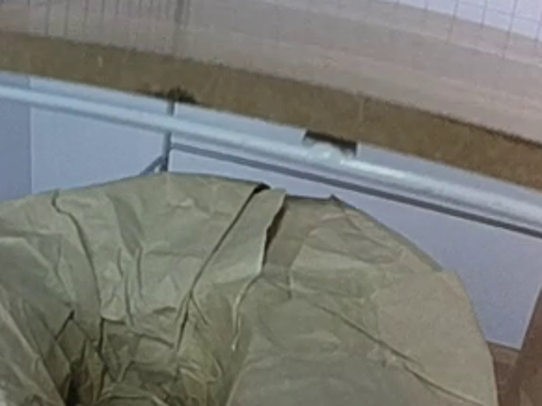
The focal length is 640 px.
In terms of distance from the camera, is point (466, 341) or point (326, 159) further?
point (326, 159)

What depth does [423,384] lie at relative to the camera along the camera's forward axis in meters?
0.082

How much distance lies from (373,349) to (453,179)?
0.036 meters

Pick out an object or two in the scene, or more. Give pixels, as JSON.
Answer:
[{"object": "top board", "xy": [319, 21]}]

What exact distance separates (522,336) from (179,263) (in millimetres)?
531

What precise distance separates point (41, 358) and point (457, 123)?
7.7 centimetres

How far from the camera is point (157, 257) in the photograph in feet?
0.337

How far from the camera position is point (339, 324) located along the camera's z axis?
90 mm

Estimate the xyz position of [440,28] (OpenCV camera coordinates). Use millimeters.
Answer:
(61, -62, 218)

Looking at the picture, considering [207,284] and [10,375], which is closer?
[10,375]

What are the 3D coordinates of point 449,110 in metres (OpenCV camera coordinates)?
(0.032, -0.016, 0.110)

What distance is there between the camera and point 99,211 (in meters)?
0.106

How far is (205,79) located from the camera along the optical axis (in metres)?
0.110

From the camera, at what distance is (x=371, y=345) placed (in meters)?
0.087

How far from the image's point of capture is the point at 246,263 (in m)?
0.102

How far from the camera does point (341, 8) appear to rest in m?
0.218

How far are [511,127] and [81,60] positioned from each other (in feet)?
0.256

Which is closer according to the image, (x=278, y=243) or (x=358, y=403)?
(x=358, y=403)
